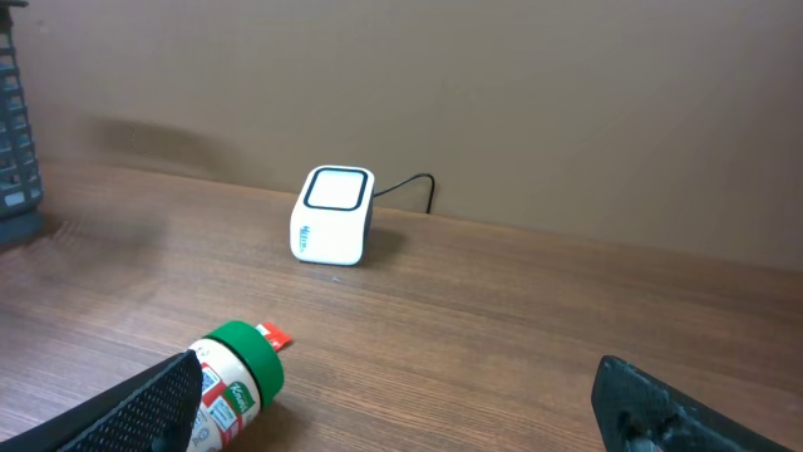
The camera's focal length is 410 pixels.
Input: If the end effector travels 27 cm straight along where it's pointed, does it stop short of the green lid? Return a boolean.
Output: false
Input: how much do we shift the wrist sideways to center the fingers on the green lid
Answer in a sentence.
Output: With respect to the gripper tips, the lateral displacement of the green lid is 10.6 cm to the left.
